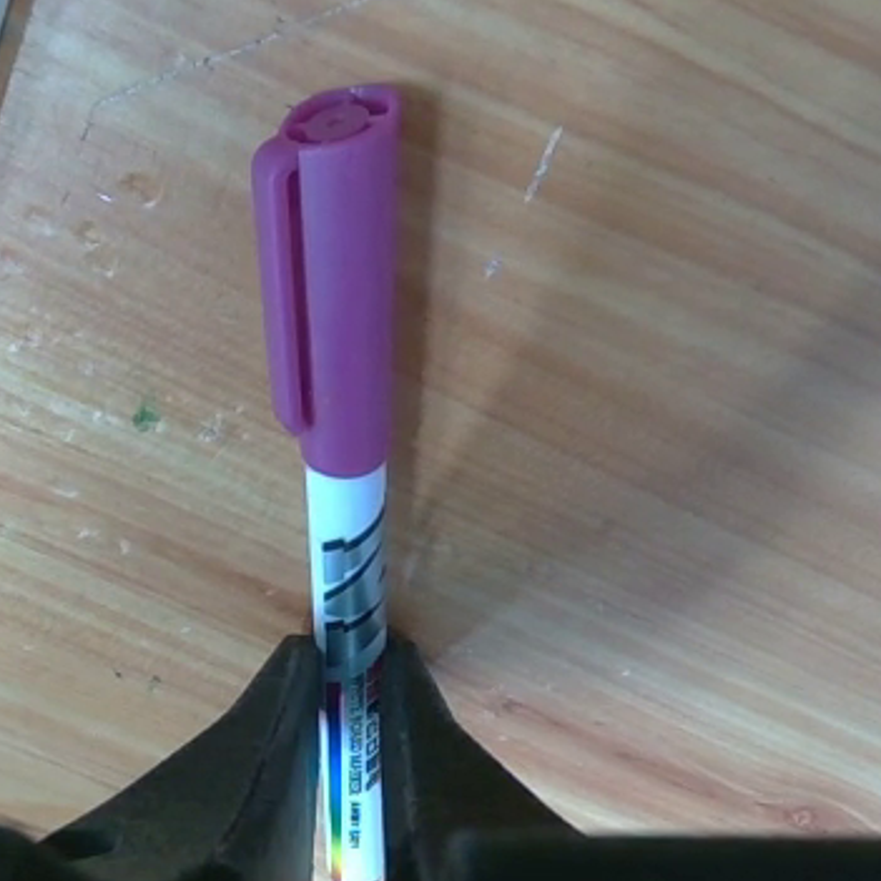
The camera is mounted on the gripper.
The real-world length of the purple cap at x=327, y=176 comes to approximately 42 millimetres.
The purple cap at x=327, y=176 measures 14 millimetres across.
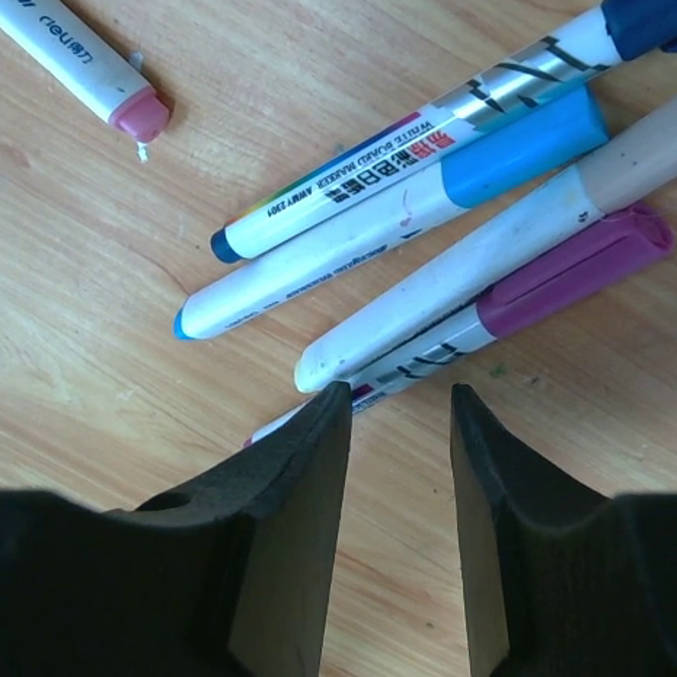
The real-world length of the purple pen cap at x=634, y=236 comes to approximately 42 millimetres.
